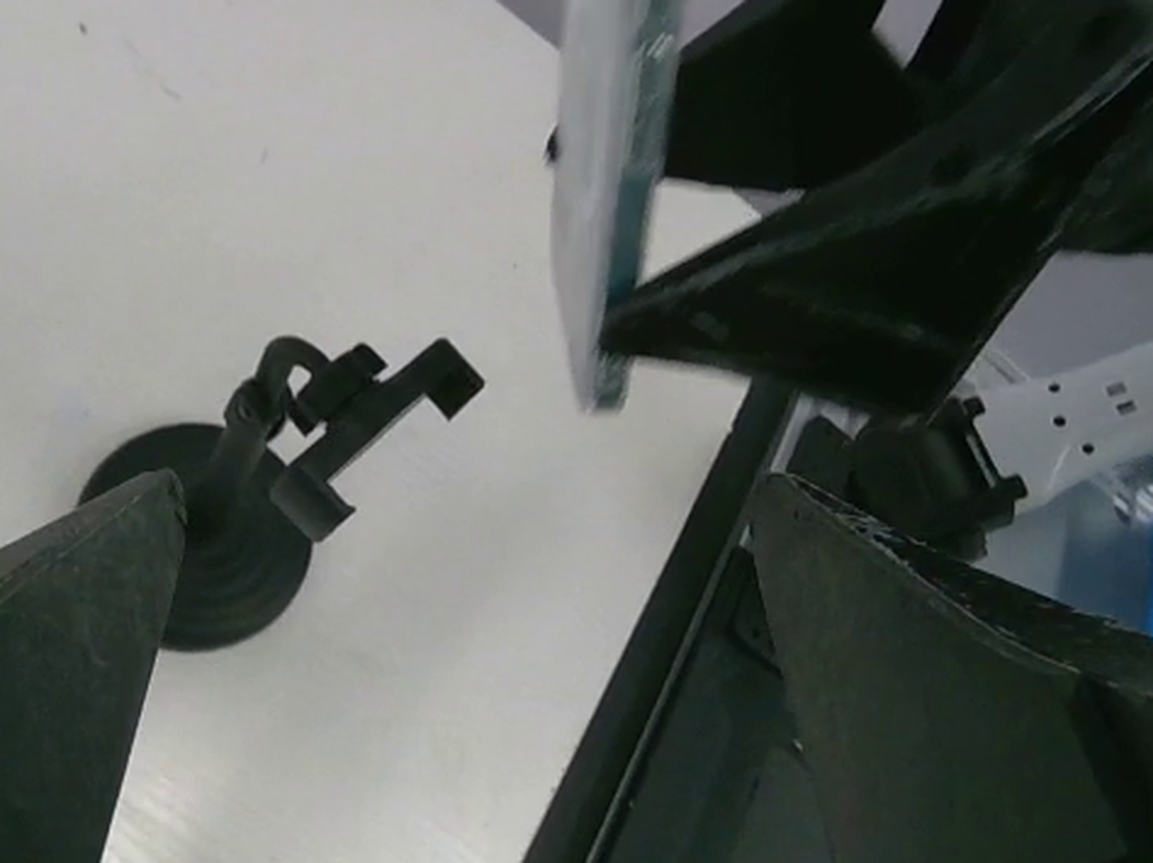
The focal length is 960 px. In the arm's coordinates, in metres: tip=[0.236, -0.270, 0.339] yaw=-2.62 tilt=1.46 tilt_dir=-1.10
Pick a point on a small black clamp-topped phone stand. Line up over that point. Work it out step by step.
Small black clamp-topped phone stand: pixel (261, 557)
Where the gripper would land: (150, 800)
Error right in the image ≈ 0.031 m
Error up in the image ≈ 0.108 m
Image right, in the arm's axes = (cos(yaw), sin(yaw)) = (cos(-2.62), sin(-2.62)) = (-0.867, -0.498)
Image up, in the arm's axes = (-sin(yaw), cos(yaw)) = (0.498, -0.867)
Move = error right × image right + error up × image up = 0.031 × (-0.867, -0.498) + 0.108 × (0.498, -0.867) = (0.027, -0.109) m
New position = tip + move = (0.236, -0.270) + (0.027, -0.109) = (0.263, -0.379) m
Distance to move = √(0.027² + (-0.109)²) = 0.112 m
Lined up already (within 0.02 m)? 0.112 ≥ 0.02, so no
